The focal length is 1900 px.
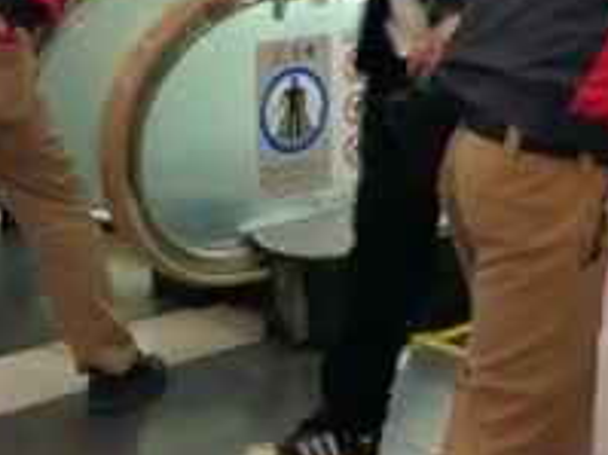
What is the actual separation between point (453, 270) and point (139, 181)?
0.86 meters

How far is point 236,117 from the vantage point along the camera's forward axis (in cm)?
489

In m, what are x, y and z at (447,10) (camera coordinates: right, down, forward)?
(0.25, -0.38, 3.28)

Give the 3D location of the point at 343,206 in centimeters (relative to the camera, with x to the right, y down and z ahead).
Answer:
(11, -6, 507)

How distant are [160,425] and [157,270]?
2.20 ft

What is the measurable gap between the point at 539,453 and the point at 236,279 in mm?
2138

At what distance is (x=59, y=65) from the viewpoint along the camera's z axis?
522 centimetres

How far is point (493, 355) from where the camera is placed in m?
2.66

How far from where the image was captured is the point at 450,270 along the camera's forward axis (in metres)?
4.86

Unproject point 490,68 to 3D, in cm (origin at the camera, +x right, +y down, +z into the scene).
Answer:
(26, -22, 264)

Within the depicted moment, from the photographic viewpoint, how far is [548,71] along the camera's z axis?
257 cm

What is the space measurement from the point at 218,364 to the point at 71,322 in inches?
19.3

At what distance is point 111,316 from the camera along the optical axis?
4.18 metres

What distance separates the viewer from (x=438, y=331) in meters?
4.78

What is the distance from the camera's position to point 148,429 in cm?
413

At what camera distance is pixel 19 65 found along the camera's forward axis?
385cm

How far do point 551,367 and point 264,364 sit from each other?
1.93 metres

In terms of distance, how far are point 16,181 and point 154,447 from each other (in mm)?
626

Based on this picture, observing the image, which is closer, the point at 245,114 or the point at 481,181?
the point at 481,181

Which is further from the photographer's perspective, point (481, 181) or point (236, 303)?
point (236, 303)
